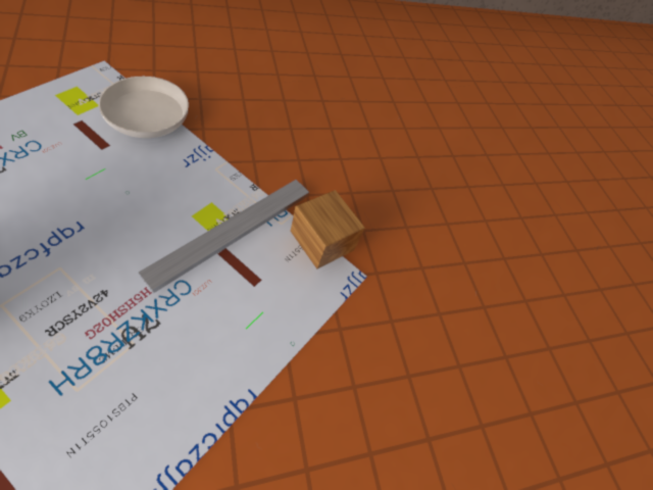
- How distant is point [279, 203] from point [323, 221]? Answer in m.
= 0.069
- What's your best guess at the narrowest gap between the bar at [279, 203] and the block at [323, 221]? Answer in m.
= 0.023
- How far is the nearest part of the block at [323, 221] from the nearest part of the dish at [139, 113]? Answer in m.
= 0.173
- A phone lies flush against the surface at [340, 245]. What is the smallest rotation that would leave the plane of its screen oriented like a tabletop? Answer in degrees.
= 89
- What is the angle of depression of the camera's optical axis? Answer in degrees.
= 56
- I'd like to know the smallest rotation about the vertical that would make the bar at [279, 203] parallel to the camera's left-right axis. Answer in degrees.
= 44
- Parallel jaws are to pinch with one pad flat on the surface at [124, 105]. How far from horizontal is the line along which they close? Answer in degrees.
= 90
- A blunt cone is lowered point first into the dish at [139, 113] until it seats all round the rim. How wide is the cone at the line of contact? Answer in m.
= 0.088
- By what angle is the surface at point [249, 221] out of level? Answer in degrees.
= 1
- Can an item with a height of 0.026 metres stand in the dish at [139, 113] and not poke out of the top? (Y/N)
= N
